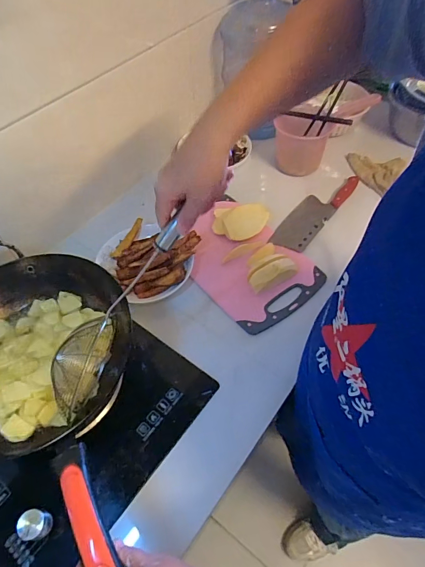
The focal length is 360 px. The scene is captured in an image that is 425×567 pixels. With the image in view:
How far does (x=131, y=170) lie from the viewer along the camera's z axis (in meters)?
0.92

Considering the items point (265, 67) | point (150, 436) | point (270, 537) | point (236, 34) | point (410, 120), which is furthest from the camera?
point (270, 537)

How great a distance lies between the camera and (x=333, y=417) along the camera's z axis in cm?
44.3

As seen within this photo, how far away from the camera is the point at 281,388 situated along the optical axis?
622mm

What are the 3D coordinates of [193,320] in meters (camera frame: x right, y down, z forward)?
(-0.037, 0.070, 0.700)

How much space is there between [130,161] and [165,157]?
0.12 meters

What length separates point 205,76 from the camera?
0.99 meters

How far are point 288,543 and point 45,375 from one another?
0.93 meters

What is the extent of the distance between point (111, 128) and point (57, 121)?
0.453 feet

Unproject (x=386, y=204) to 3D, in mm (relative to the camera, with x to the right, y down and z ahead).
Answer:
(155, -70, 322)

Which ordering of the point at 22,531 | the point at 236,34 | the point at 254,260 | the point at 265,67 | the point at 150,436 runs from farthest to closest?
the point at 236,34 → the point at 254,260 → the point at 150,436 → the point at 22,531 → the point at 265,67

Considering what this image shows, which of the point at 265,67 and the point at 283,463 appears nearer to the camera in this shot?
the point at 265,67

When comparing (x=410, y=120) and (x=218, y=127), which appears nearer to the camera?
(x=218, y=127)

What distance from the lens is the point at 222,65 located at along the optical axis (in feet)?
3.00

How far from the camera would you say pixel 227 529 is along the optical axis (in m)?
1.07

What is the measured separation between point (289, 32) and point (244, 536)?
3.970 feet

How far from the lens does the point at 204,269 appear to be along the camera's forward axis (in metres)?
0.77

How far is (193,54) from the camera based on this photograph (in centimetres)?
90.6

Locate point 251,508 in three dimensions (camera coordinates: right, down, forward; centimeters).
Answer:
(11.4, 66.7, 107.6)

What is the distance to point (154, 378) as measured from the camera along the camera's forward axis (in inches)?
25.17

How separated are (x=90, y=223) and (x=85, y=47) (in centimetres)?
35.0

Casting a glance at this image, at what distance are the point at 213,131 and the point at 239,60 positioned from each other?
0.70 metres
